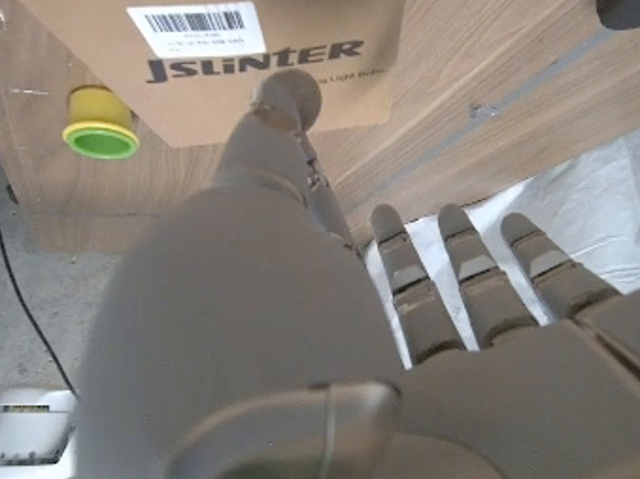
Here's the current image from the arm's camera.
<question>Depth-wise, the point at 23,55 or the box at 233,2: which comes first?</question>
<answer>The box at 233,2.</answer>
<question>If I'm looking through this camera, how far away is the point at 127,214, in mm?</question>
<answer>668 mm.</answer>
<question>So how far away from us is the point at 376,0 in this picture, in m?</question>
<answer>0.181 m.</answer>
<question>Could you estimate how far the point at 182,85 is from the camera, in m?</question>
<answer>0.225 m.</answer>
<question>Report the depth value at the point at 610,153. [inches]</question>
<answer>23.5 in.</answer>
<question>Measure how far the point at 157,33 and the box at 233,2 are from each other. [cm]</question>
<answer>3.7 cm.</answer>
